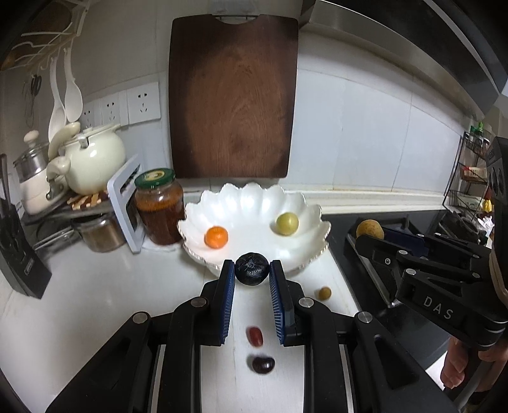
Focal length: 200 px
If the kettle and the small tan fruit at pixel (325, 293) swapped places, which way would the small tan fruit at pixel (325, 293) have to move across the image, right or left? -> Left
Is it wrong to say that the small tan fruit at pixel (325, 293) sits right of the kettle from the camera's point of view? -> No
If the camera turned away from the jar by mistake, from which edge of the view would the jar leave, left or right? -> Left
Would the jar get closer to the centre if the camera's view shifted left? -> Yes
With two side-by-side cameras at this spot, which would have the bigger pixel offset between views: the red fruit at pixel (254, 335) or the dark purple fruit at pixel (251, 268)? -> The dark purple fruit
With focus locked on the red fruit at pixel (254, 335), does the dark purple fruit at pixel (251, 268) sit behind the focus or in front of the focus? -> In front of the focus
